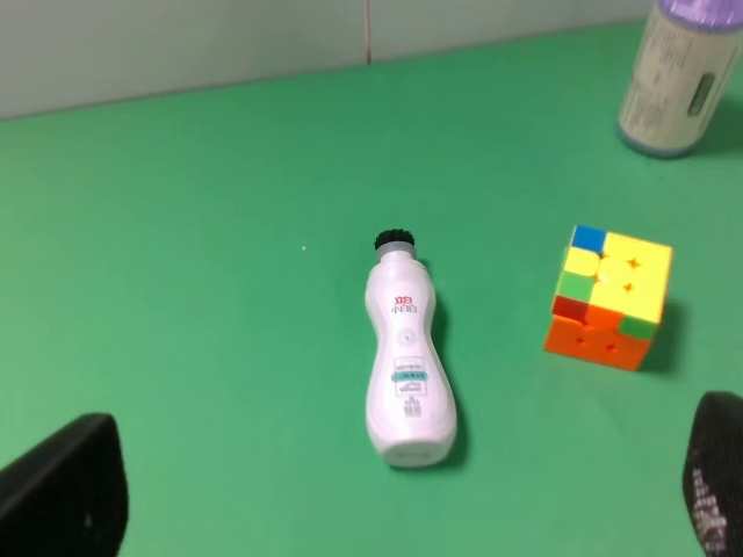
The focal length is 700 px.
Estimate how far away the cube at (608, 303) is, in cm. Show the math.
Physical span ≈ 6.3 cm
Edge pixels: (595, 361), (625, 236)
Apparent span = sqrt((625 - 595)^2 + (361 - 236)^2) = 129 px
Distance from the camera = focal length * physical span / apparent span = 700 * 6.3 / 129 = 34.2 cm
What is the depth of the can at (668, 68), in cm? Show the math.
Physical span ≈ 5.1 cm
Edge pixels: (636, 59), (724, 85)
Apparent span = sqrt((724 - 636)^2 + (85 - 59)^2) = 92 px
Distance from the camera = focal length * physical span / apparent span = 700 * 5.1 / 92 = 38.8 cm
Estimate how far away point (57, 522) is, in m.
0.087
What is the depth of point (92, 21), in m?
0.500
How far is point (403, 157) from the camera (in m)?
0.467
